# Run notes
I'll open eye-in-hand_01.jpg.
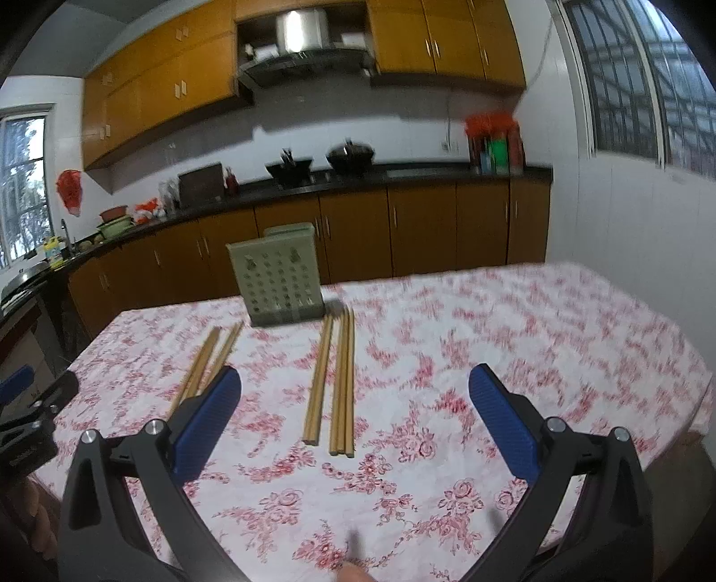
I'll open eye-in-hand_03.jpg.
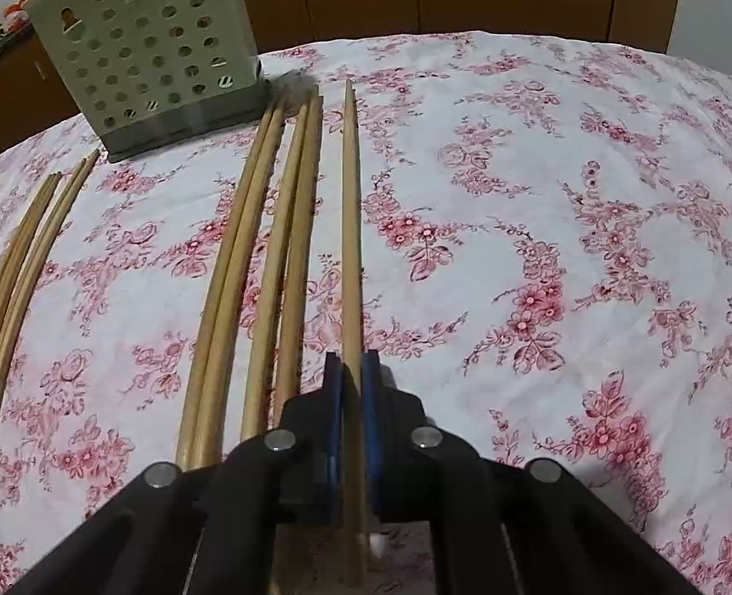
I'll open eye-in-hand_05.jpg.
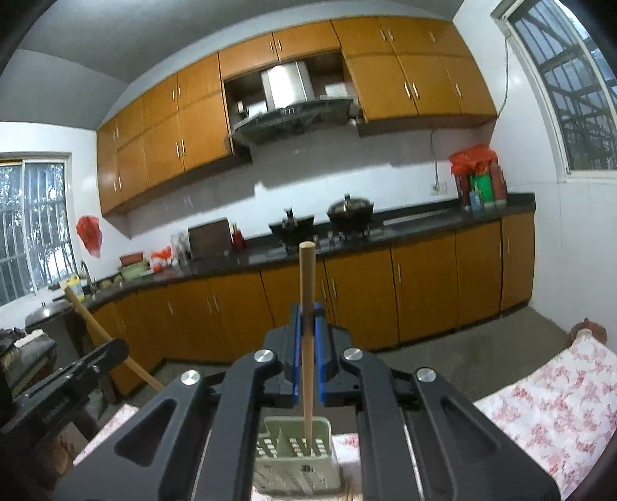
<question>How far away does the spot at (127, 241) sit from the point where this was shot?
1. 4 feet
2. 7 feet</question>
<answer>2.</answer>
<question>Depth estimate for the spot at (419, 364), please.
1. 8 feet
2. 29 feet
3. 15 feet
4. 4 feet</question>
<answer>4.</answer>
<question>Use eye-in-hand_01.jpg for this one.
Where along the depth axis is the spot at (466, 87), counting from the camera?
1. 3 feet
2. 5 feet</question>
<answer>2.</answer>
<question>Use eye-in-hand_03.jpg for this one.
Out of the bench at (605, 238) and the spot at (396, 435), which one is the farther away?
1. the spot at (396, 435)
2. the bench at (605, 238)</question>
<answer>2.</answer>
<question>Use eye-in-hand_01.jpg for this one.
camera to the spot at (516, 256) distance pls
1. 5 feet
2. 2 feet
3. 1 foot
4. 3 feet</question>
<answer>1.</answer>
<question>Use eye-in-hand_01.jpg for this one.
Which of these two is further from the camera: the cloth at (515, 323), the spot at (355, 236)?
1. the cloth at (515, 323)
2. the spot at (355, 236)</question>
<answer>2.</answer>
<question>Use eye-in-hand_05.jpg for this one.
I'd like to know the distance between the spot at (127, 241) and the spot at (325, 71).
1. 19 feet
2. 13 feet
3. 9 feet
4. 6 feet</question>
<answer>3.</answer>
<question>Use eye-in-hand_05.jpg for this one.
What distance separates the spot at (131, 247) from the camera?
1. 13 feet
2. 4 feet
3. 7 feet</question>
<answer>3.</answer>
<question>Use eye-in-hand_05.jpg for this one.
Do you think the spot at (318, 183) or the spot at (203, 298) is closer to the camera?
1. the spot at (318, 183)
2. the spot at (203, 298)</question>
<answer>2.</answer>
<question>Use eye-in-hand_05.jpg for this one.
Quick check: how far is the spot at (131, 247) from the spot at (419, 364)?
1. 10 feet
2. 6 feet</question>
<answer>1.</answer>
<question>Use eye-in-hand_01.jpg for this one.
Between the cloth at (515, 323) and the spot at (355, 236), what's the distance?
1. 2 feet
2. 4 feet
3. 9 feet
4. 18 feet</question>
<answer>2.</answer>
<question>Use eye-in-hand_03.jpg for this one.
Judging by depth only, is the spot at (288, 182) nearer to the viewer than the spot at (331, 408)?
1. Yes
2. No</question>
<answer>2.</answer>
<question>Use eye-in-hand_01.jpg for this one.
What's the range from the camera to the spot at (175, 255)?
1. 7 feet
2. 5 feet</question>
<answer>2.</answer>
